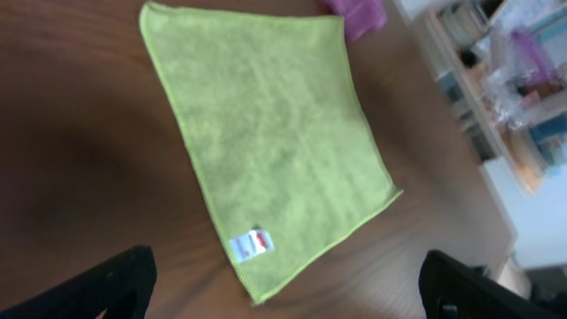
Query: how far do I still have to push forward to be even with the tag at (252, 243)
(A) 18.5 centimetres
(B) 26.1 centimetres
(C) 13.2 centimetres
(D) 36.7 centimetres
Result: C
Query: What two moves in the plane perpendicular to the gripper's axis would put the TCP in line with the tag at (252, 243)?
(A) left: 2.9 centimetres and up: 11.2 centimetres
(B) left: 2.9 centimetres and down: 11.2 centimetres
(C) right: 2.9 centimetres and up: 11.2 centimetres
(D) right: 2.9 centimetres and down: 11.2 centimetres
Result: B
